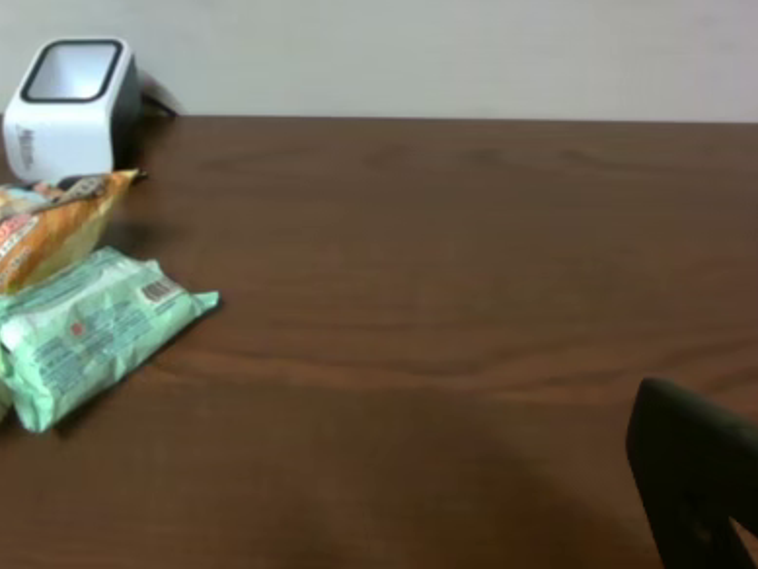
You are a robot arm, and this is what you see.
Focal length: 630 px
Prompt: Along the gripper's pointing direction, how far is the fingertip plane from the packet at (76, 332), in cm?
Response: Roughly 18.4 cm ahead of the tips.

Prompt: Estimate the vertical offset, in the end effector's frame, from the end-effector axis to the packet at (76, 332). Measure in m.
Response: Go 0.109 m down.

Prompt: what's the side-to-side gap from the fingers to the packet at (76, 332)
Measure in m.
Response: Best guess: 0.108 m to the left.

